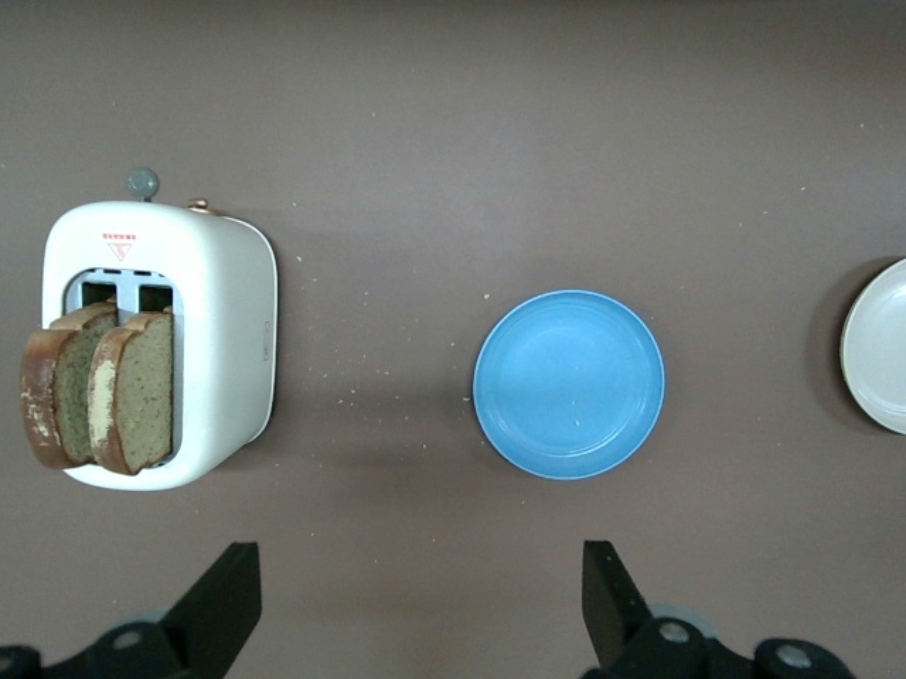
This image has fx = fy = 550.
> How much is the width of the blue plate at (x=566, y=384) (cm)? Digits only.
19.9
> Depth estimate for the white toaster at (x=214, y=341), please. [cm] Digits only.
41.6
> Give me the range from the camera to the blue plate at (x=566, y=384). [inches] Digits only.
22.9
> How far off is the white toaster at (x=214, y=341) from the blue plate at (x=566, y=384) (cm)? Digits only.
34.5
